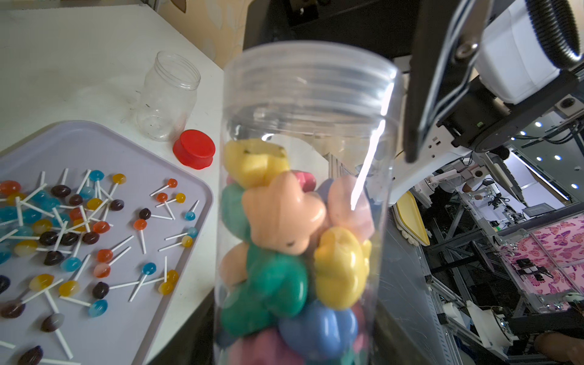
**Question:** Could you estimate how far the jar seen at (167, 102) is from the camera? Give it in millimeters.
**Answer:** Around 317 millimeters

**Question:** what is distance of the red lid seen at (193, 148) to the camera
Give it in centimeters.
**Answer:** Around 37.3 centimeters

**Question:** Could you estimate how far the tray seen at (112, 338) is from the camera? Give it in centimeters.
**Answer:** Around 21.4 centimeters

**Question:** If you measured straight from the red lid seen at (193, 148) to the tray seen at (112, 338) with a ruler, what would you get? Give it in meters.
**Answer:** Around 0.265 meters

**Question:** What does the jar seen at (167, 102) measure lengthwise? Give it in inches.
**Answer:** Around 5.5 inches

